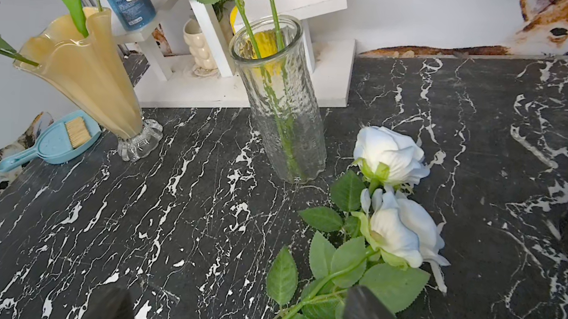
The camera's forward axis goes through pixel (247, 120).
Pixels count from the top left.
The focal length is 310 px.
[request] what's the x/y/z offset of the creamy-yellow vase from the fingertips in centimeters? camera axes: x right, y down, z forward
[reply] [-22.0, -12.9, 33.8]
